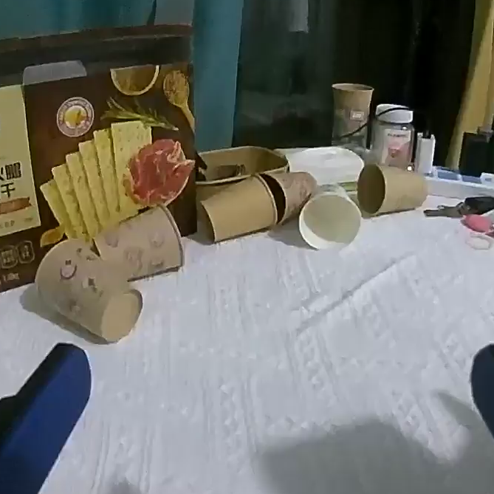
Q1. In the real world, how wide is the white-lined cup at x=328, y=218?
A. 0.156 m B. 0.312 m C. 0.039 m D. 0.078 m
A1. D

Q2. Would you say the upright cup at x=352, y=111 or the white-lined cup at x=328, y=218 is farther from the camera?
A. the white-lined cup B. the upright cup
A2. B

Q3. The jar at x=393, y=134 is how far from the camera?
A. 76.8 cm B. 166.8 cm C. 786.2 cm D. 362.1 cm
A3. A

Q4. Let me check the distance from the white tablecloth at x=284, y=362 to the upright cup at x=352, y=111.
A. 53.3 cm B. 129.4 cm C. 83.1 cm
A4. A

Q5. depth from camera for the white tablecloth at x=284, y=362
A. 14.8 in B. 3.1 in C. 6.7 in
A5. A

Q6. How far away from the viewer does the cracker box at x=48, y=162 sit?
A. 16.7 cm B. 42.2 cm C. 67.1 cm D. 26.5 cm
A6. B

